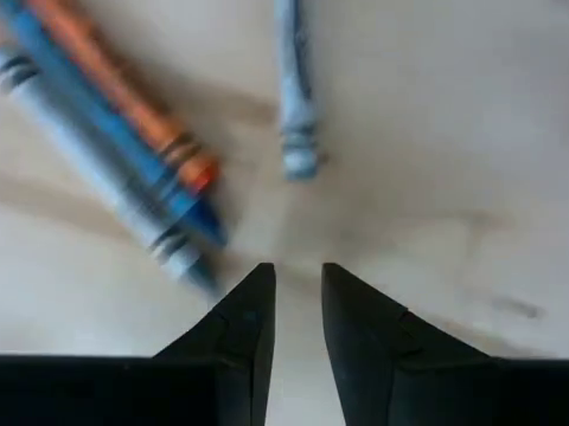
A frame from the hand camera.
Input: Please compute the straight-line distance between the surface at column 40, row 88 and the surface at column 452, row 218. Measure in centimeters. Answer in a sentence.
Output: From the surface at column 40, row 88 to the surface at column 452, row 218 it is 11.8 cm.
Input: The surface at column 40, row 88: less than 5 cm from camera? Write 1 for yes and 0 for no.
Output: 0
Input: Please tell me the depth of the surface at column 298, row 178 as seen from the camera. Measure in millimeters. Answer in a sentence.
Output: The surface at column 298, row 178 appears at a camera distance of 108 mm.
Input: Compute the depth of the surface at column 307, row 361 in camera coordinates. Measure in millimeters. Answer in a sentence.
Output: Relative to the camera, the surface at column 307, row 361 sits at a depth of 123 mm.
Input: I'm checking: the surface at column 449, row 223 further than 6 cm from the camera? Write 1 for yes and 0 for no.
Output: 1
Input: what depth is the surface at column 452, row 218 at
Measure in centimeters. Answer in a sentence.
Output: The surface at column 452, row 218 lies at roughly 11.0 cm from the camera.
